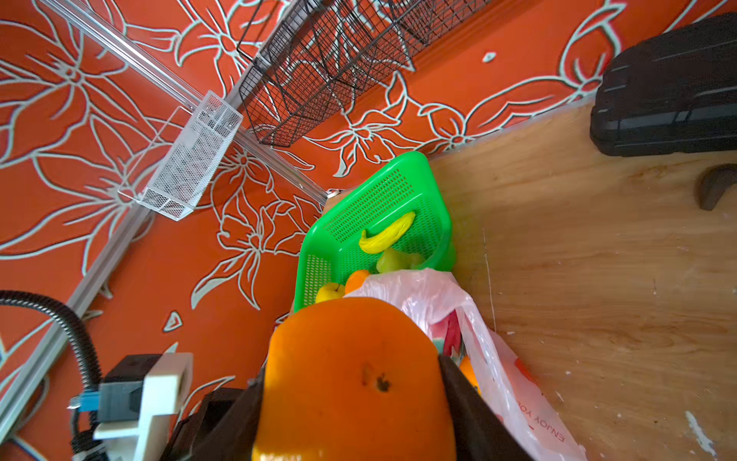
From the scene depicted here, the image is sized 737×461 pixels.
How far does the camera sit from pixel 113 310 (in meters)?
0.526

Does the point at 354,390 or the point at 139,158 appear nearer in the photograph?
the point at 354,390

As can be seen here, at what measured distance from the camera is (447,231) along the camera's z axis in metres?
0.379

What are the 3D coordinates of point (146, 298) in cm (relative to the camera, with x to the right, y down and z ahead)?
(-46.9, 15.4, 56.5)

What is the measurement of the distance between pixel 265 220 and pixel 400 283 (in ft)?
2.123

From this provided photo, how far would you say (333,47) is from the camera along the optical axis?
1.579 feet

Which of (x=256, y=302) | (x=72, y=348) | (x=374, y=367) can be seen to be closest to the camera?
(x=374, y=367)

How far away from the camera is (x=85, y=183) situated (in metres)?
0.525

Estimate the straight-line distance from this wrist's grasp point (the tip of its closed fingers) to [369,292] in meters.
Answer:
0.151

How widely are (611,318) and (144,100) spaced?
3.083ft

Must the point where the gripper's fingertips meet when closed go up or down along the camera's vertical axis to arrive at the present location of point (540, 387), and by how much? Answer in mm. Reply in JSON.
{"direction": "down", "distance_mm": 132}

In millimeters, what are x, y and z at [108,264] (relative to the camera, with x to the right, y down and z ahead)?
(-505, 79, 518)

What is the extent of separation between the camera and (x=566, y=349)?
11.97 inches

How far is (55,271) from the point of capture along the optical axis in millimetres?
479

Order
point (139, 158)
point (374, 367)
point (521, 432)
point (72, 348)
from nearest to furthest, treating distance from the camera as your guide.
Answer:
point (521, 432)
point (374, 367)
point (72, 348)
point (139, 158)

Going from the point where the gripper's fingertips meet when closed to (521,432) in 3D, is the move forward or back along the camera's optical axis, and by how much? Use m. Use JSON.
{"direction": "back", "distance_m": 0.034}

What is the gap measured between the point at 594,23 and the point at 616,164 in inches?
7.55

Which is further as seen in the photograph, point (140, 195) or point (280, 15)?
point (140, 195)

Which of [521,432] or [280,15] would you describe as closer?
[521,432]

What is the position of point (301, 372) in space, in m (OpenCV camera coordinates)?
(-0.018, 0.042, 0.078)

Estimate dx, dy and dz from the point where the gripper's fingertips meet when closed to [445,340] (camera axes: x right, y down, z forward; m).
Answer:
(0.116, 0.097, 0.250)

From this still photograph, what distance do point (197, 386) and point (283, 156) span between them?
61.4 centimetres

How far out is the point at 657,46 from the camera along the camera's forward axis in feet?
1.052

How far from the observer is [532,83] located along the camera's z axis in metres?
0.453

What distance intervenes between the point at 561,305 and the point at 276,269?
0.693 metres

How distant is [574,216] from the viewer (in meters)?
0.360

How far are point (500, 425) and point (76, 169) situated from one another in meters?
0.771
